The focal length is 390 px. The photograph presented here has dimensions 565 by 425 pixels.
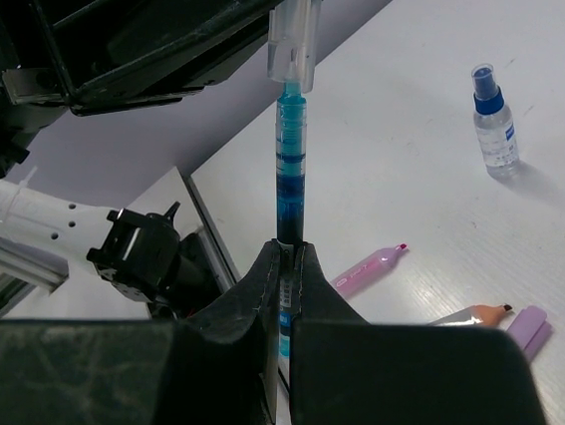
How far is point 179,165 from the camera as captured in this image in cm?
73.8

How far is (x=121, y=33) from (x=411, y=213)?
35.5 centimetres

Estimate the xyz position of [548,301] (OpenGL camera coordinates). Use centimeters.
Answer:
(21.7, -7.3, -30.5)

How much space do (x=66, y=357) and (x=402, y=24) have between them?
70.2 cm

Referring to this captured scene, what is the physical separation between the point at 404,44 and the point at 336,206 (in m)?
0.299

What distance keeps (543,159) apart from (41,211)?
511 millimetres

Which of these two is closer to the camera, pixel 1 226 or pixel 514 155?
pixel 514 155

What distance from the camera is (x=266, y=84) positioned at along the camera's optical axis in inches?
28.16

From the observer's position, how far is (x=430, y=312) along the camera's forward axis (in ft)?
1.157

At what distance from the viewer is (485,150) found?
1.199 ft

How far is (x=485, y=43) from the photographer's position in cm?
49.7

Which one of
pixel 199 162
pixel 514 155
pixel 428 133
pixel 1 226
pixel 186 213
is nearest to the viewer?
pixel 514 155

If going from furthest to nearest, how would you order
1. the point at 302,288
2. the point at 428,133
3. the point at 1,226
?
1. the point at 428,133
2. the point at 1,226
3. the point at 302,288

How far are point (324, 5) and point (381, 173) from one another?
38.9 centimetres

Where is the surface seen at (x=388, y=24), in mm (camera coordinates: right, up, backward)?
(178, 317, -640)

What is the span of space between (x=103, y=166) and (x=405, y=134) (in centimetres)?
50.6

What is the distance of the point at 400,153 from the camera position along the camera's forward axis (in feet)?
1.558

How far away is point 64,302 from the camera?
2.279 feet

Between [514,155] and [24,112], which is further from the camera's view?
[514,155]

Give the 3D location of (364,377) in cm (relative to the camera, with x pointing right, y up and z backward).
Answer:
(0.6, -1.3, -3.1)

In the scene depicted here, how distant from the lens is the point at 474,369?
0.030 metres

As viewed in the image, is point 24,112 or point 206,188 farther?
point 206,188

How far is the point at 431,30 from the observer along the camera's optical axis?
57.1cm
